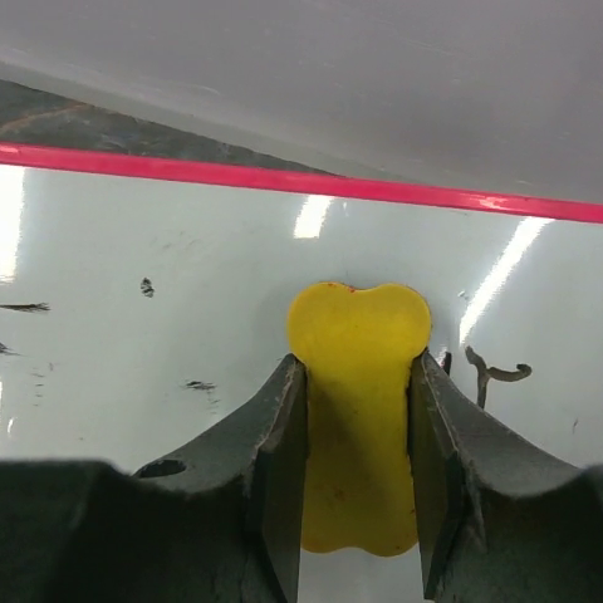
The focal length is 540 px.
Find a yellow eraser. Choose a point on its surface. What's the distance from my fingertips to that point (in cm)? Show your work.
Where the fingertips would meet: at (360, 364), depth ~ 15.0 cm
Yellow eraser: at (356, 327), depth ~ 13.5 cm
Ahead = object depth - fingertip depth = 13.5 - 15.0 = -1.5 cm
Right of the fingertips ~ -0.1 cm
Down from the fingertips ~ -1.1 cm
Straight-line distance = sqrt(ahead**2 + right**2 + down**2) = sqrt((-1.5)**2 + (-0.1)**2 + (-1.1)**2) = 1.9 cm
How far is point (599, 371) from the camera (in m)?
0.158
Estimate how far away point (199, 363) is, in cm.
15.2
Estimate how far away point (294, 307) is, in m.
0.135
